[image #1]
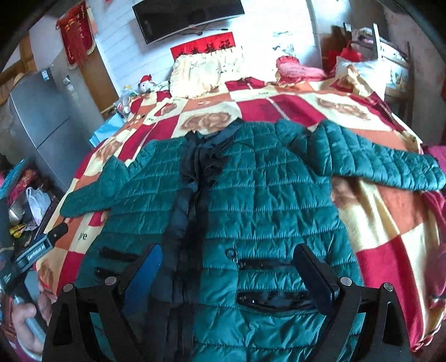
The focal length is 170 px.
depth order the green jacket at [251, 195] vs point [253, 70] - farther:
point [253, 70]
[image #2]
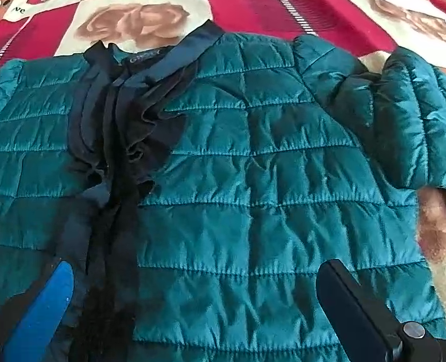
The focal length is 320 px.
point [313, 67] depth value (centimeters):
29
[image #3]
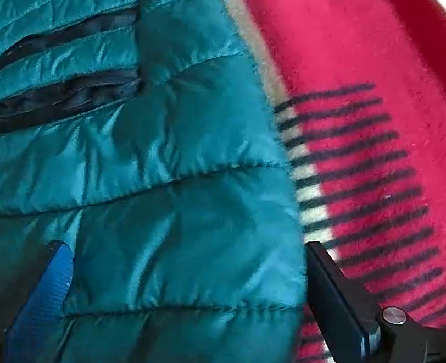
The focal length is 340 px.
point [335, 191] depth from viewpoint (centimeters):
13
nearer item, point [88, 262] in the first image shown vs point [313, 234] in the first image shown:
point [313, 234] in the first image shown
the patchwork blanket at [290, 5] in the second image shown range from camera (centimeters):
47
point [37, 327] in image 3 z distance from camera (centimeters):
8
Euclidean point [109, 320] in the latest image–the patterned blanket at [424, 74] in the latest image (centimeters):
17
